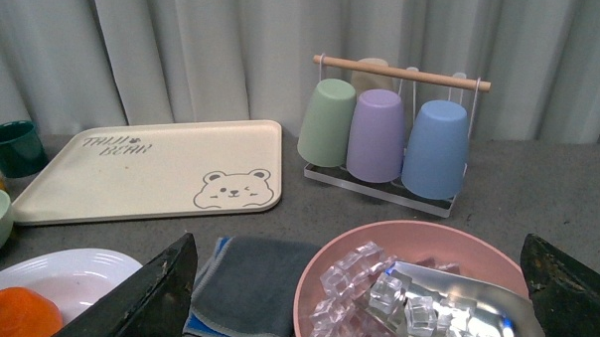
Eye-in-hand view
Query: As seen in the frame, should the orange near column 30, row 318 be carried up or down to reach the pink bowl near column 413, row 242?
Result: up
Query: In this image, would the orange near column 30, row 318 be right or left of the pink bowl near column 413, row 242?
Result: left
